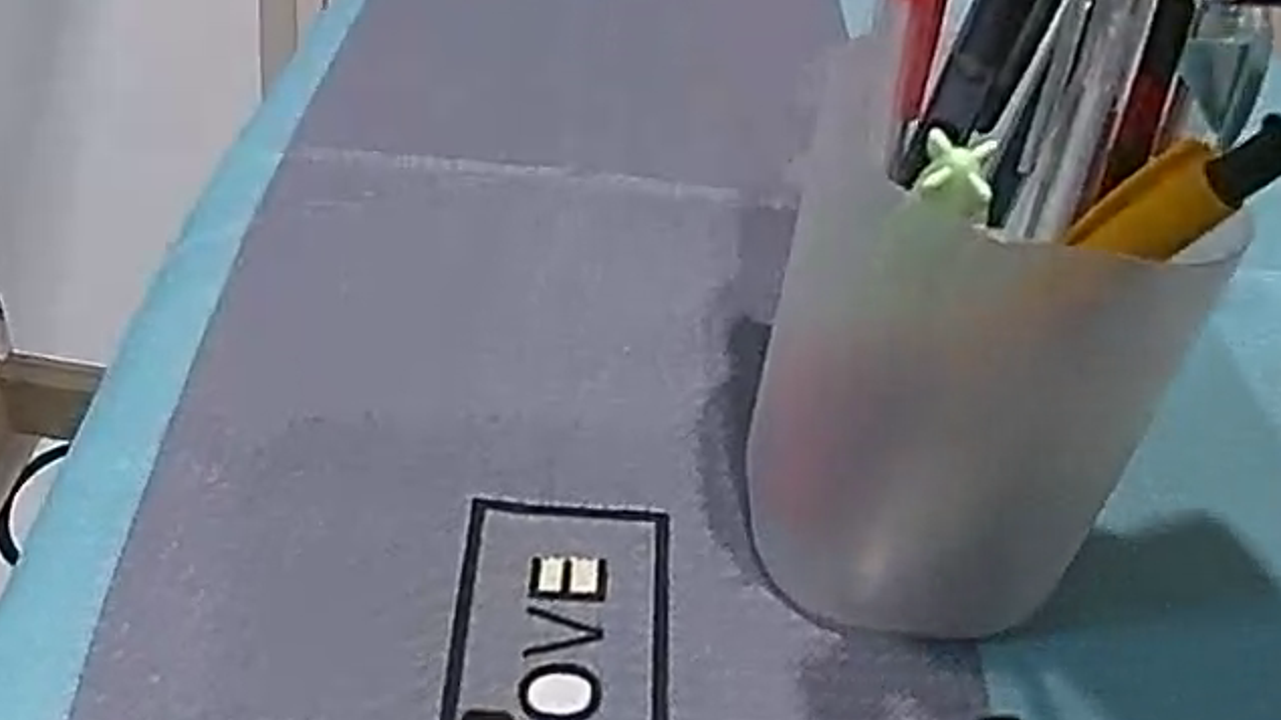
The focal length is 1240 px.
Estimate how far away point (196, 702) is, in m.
0.195
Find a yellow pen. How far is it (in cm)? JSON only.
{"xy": [1183, 190], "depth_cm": 17.3}
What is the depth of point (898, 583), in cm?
22.6
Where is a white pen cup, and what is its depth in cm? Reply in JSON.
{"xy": [959, 390], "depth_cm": 19.3}
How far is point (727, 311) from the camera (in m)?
0.300
